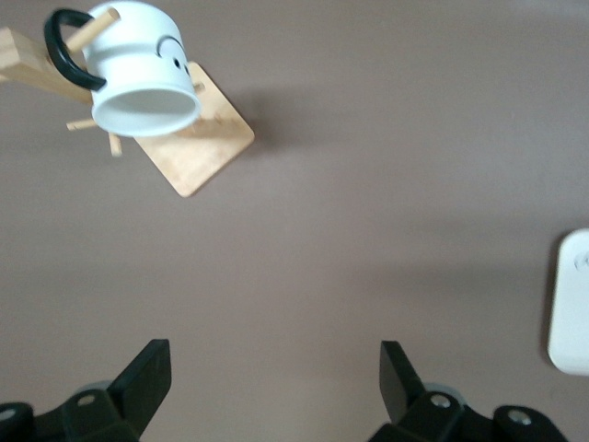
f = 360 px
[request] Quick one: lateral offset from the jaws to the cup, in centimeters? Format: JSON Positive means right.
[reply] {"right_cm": -12.0}
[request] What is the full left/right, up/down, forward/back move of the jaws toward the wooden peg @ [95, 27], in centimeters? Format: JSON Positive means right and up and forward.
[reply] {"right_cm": -13.3, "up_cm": 19.4, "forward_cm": 10.4}
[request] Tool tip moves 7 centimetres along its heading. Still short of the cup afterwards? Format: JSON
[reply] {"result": true}
